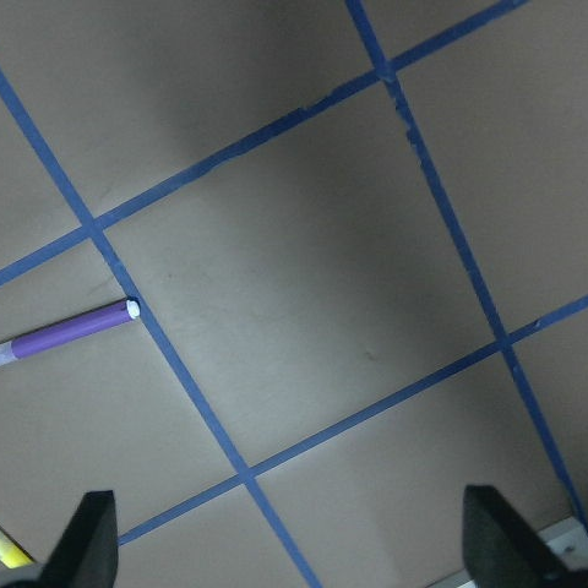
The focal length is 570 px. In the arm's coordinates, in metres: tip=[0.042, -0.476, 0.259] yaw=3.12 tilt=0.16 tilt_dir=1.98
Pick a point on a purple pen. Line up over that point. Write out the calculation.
Purple pen: pixel (123, 311)
Where the gripper would land: (235, 278)
Offset right in the image ≈ -0.085 m
Offset up in the image ≈ -0.019 m
Image right, in the arm's axes = (cos(yaw), sin(yaw)) = (cos(3.12), sin(3.12)) = (-1.000, 0.022)
Image up, in the arm's axes = (-sin(yaw), cos(yaw)) = (-0.022, -1.000)
Move = offset right * image right + offset up * image up = -0.085 * (-1.000, 0.022) + (-0.019) * (-0.022, -1.000) = (0.085, 0.017) m
Goal = tip + move = (0.042, -0.476) + (0.085, 0.017) = (0.127, -0.459) m
Length of the move = sqrt(0.085^2 + 0.017^2) = 0.087 m
Lined up before the move (within 0.02 m)? 0.087 >= 0.02, so no
